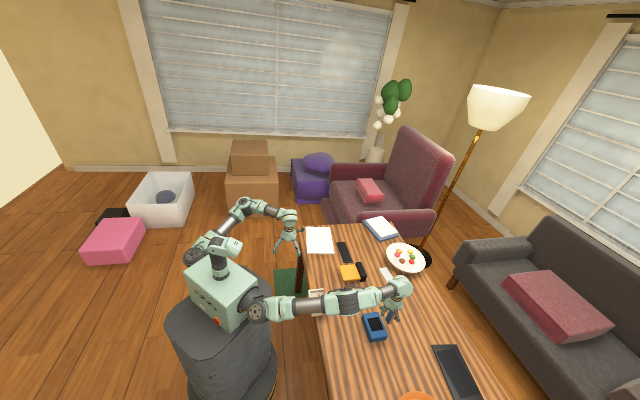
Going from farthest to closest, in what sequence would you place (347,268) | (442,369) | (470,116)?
(470,116) > (347,268) > (442,369)

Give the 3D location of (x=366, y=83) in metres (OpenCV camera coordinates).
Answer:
(0.697, -1.745, 3.625)

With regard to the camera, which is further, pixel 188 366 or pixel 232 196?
pixel 232 196

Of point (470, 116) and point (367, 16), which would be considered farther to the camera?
point (367, 16)

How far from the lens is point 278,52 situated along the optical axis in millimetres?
3162

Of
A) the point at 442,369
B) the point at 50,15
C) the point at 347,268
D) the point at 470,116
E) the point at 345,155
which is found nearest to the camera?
the point at 442,369

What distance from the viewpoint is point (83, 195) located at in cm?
311.1

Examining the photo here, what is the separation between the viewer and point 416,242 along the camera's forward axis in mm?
3138

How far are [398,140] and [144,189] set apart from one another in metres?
3.180

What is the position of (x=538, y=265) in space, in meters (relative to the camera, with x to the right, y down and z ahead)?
(2.109, 0.632, 2.335)

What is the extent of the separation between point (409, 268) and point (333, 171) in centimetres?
175.0

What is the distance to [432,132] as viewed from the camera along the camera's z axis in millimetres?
4410

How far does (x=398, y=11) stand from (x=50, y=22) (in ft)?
13.045

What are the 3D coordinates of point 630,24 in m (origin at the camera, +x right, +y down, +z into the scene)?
(2.837, -1.604, 2.211)

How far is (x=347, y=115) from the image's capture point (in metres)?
3.854

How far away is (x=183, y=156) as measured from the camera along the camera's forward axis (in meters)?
3.730

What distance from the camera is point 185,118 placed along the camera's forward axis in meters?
3.392

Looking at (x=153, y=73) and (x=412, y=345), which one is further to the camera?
(x=153, y=73)

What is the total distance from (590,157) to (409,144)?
1.847 metres

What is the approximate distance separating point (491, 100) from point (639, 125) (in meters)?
1.686

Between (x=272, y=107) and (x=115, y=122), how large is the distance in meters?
2.111

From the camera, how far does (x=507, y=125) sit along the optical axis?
3413 mm

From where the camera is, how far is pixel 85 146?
3368 millimetres
